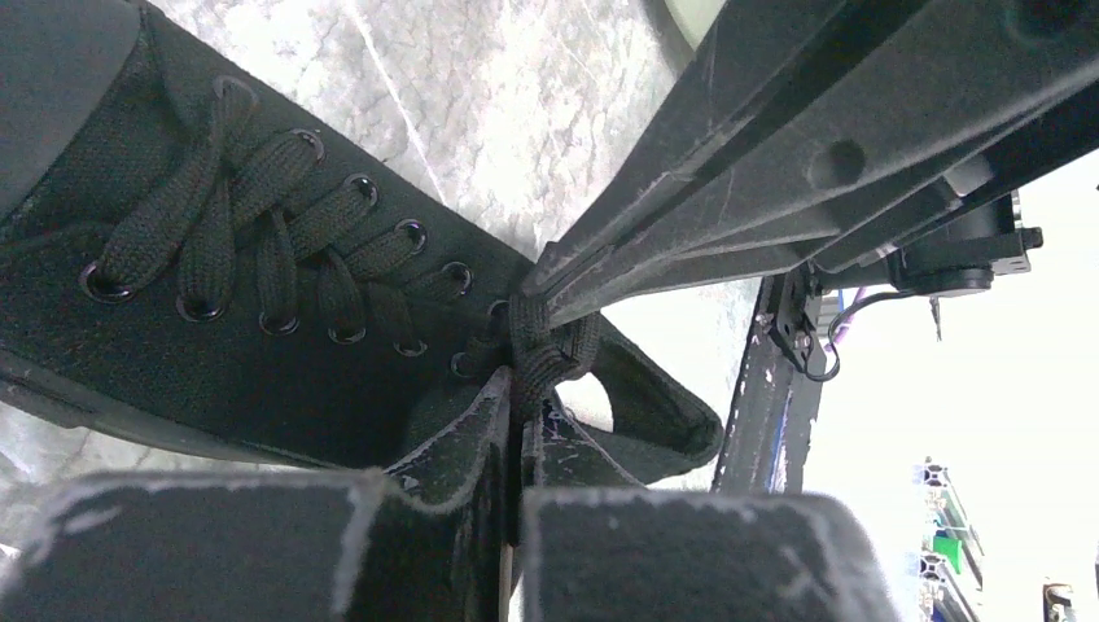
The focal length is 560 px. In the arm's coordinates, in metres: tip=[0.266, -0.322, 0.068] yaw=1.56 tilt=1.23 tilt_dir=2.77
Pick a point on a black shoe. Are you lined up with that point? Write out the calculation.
Black shoe: pixel (253, 297)
Going straight down, the gripper lands at: (401, 387)
Error right in the image ~ -0.062 m
Error up in the image ~ 0.015 m
Image right, in the arm's axes = (cos(yaw), sin(yaw)) = (cos(1.56), sin(1.56)) = (0.011, 1.000)
Image up, in the arm's axes = (-sin(yaw), cos(yaw)) = (-1.000, 0.011)
Move = error right * image right + error up * image up = -0.062 * (0.011, 1.000) + 0.015 * (-1.000, 0.011) = (-0.016, -0.062) m
Target = tip + move = (0.266, -0.322) + (-0.016, -0.062) = (0.250, -0.384) m
Distance to move = sqrt((-0.016)**2 + (-0.062)**2) = 0.064 m
Lined up (within 0.02 m)? 0.064 >= 0.02, so no
